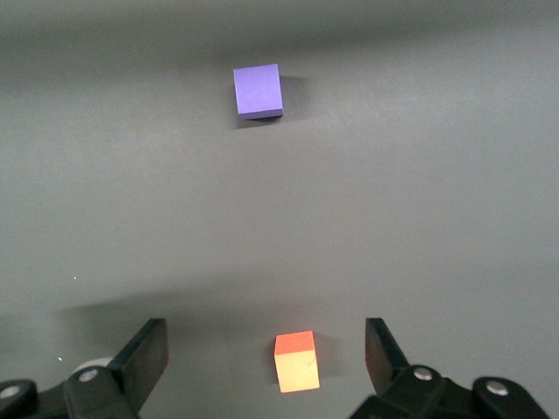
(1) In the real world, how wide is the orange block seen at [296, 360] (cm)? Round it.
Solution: 6 cm.
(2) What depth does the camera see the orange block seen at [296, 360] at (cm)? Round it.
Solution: 51 cm.
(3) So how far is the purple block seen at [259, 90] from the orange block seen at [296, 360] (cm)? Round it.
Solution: 40 cm.
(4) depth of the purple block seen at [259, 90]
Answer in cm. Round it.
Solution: 46 cm.
